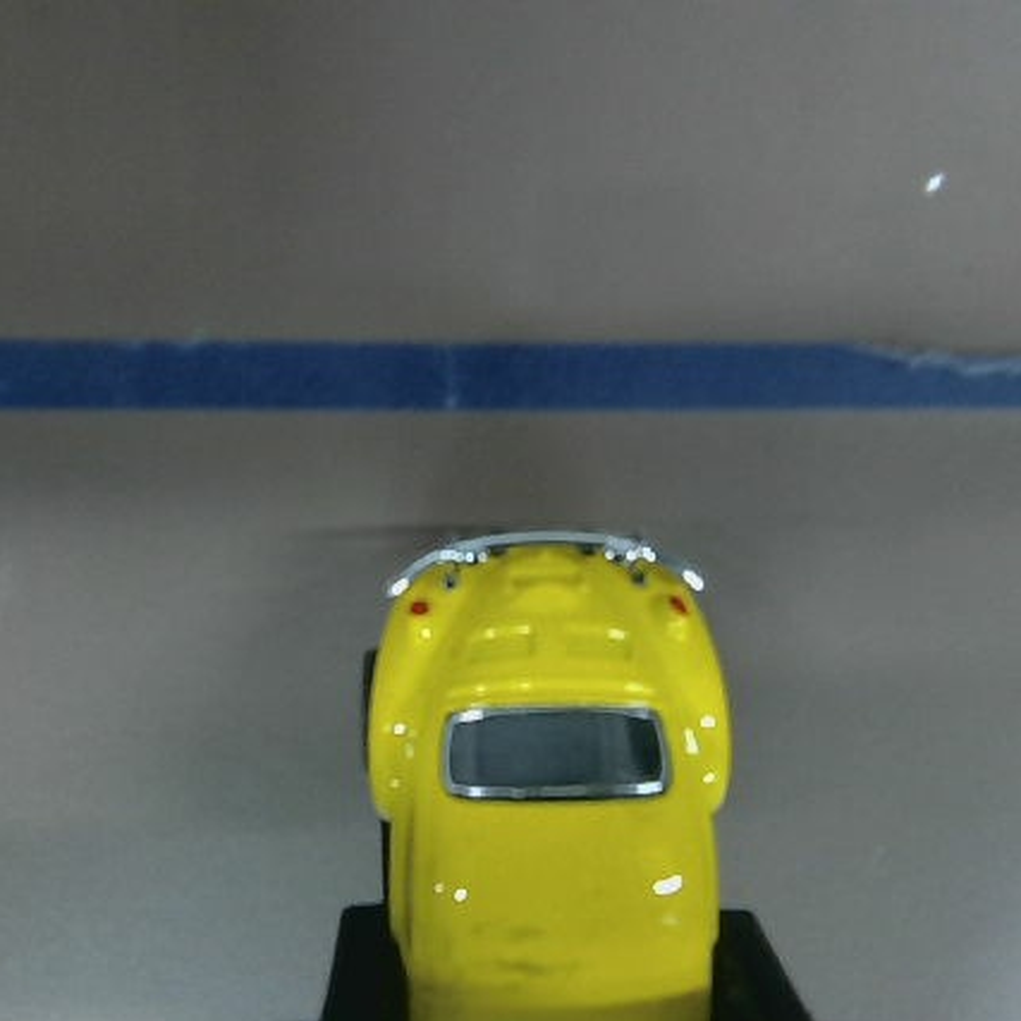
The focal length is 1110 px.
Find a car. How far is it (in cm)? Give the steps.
Pixel: (543, 682)
Edges: (386, 839), (713, 839)
Apparent size = 713 − 386 = 327 px
Physical size ≈ 4.2 cm
Depth = focal length × physical size ÷ apparent size = 1110 × 4.2 ÷ 327 = 14.3 cm
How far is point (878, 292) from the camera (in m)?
0.16
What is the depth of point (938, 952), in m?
0.21
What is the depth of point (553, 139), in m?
0.15
